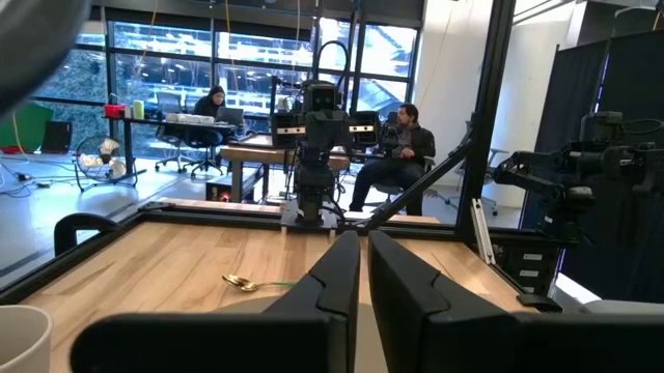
The end effector points straight at the white cup seen at (26,322) after shifting 23.9 cm left and 12.2 cm down.
From the lens, the white cup seen at (26,322) is about 24.7 cm away.
